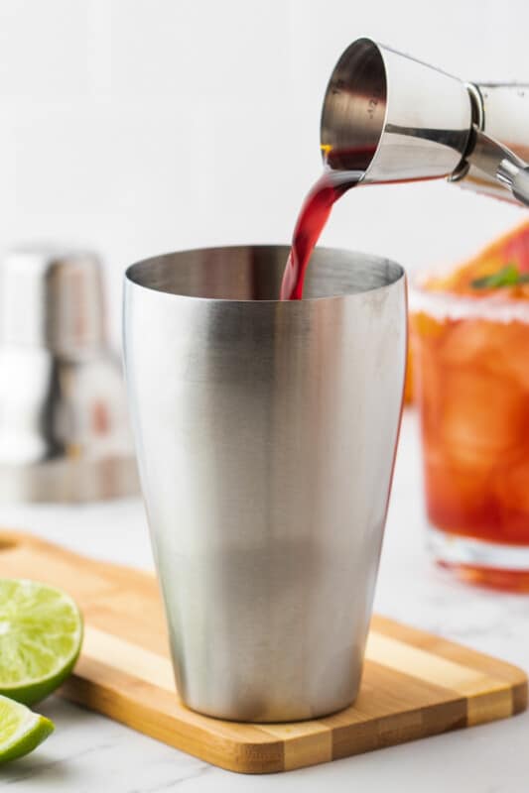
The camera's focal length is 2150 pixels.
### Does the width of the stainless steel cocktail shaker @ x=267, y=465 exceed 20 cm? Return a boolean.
False

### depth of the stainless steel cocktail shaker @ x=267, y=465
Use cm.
65.1 cm.

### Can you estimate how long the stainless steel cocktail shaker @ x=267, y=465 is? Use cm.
14.6 cm.

